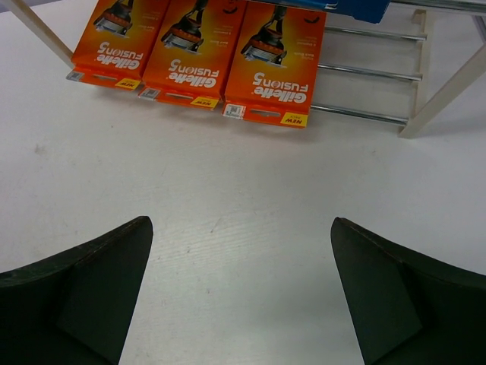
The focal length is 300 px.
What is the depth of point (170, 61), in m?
0.362
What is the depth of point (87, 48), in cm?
38.0
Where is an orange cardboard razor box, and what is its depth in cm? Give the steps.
Location: (274, 68)
Edge pixels: (235, 56), (316, 72)
Apparent size = √((316 − 235)² + (72 − 56)²) = 83 px
Physical size ≈ 9.7 cm
Depth = focal length × physical size / apparent size = 300 × 9.7 / 83 = 35.1 cm
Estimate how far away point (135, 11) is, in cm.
38.8
